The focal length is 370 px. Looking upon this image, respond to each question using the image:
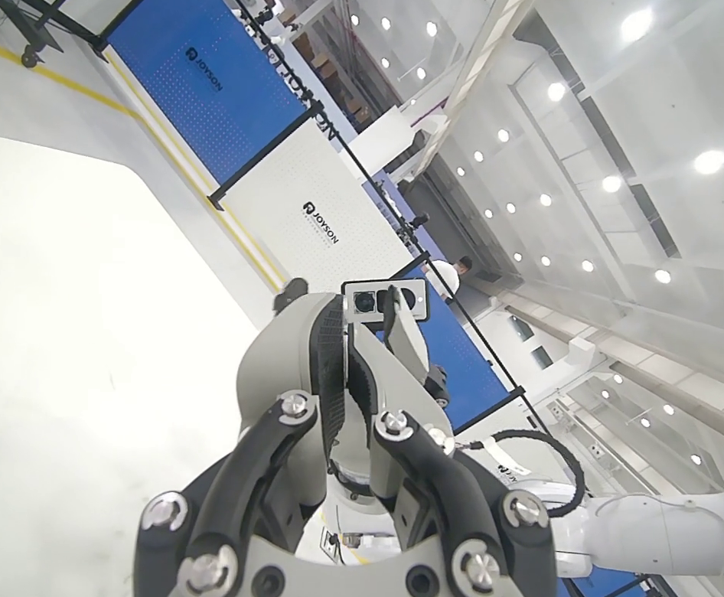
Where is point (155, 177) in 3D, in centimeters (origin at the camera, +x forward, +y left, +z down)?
(241.6, 135.9, -79.5)

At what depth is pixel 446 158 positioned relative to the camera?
8074mm

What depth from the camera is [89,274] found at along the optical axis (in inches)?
14.82

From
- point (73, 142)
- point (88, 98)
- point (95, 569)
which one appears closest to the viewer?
point (95, 569)

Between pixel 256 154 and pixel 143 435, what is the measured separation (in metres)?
3.080

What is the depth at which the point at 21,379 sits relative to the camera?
24.9 cm

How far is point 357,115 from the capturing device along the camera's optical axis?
25.457 ft

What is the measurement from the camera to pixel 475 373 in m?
3.230

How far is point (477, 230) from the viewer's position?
8184 millimetres

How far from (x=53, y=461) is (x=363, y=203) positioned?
2985mm

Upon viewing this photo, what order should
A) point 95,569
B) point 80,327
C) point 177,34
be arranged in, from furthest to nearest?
point 177,34 → point 80,327 → point 95,569

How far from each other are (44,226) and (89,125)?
7.460 feet

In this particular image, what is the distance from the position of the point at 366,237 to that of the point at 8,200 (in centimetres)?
286.2

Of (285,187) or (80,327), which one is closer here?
(80,327)

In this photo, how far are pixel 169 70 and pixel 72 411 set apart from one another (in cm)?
346.4

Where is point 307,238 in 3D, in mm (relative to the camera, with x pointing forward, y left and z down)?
(3178, 467, -511)

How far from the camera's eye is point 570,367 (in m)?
6.335

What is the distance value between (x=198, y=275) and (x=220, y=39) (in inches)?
119.81

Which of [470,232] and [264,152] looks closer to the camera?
[264,152]

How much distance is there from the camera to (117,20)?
2825mm

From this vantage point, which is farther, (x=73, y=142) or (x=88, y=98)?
(x=88, y=98)

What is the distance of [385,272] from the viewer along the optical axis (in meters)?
3.201

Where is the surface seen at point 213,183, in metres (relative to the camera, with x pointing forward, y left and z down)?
(3.142, 1.256, -0.975)
